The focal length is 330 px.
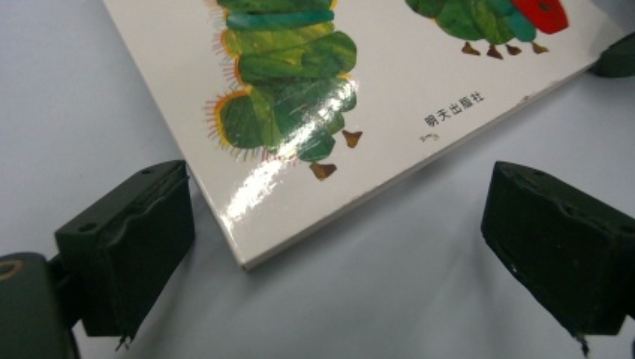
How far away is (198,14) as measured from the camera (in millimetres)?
105

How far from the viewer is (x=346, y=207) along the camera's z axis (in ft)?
0.31

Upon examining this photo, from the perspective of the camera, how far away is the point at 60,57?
0.377ft

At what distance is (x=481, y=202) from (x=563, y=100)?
0.209 feet

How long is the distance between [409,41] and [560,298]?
89 millimetres

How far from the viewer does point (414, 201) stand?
0.11m

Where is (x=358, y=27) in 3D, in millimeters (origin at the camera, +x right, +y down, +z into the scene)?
(14, -52, 110)

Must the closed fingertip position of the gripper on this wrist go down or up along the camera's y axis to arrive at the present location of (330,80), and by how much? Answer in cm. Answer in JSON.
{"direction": "up", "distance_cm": 3.3}

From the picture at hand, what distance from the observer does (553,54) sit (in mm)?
130

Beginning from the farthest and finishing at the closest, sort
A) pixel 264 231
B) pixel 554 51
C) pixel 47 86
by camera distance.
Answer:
pixel 554 51 > pixel 47 86 > pixel 264 231

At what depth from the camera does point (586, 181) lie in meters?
0.12

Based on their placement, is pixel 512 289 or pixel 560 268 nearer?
pixel 560 268

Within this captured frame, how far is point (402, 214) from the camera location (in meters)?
0.11

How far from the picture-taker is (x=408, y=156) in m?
0.10

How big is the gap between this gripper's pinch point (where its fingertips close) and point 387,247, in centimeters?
2.5

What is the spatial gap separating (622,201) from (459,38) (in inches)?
3.31

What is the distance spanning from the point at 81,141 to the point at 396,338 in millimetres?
115

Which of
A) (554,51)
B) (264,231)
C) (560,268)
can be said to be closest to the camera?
(560,268)

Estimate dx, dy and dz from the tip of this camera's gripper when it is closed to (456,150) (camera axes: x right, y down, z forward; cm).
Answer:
(3.8, -1.2, 0.1)

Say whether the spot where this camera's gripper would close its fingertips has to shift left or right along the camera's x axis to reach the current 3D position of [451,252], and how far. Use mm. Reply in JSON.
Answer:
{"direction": "right", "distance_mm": 33}

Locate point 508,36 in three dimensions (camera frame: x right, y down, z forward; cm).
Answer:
(7.2, -5.4, 12.2)

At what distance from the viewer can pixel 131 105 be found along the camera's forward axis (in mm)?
111

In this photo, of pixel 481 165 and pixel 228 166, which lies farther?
pixel 481 165

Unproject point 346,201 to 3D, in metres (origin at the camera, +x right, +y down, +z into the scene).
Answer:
(0.008, 0.006, 0.093)

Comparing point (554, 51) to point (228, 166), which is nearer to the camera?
point (228, 166)

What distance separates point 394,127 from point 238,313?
0.233ft
